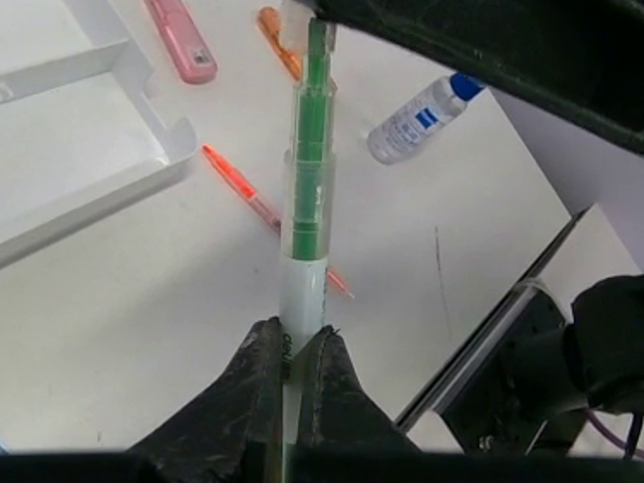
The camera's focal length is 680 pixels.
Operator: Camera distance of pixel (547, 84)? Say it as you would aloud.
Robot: five inches
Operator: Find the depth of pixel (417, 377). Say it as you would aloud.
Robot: nineteen inches
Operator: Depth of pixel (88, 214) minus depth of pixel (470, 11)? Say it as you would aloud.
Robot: ten inches
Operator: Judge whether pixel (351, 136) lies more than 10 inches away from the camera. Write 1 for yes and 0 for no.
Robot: 1
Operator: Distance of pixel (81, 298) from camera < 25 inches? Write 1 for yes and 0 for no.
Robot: 1
